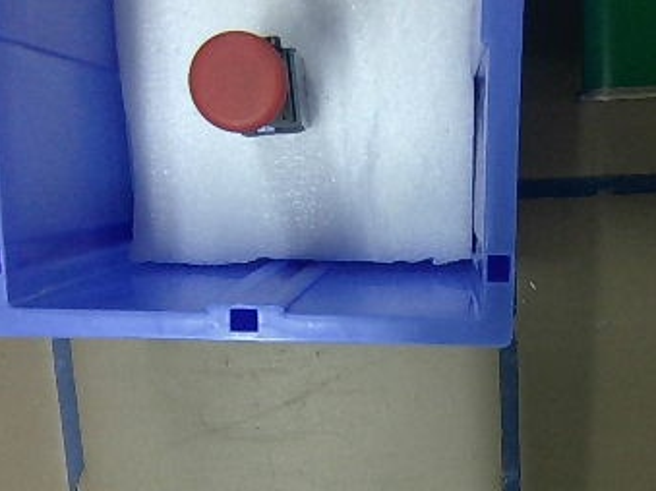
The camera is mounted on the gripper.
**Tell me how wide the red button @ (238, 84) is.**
approx. 3.9 cm

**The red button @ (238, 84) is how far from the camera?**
approx. 34.7 cm

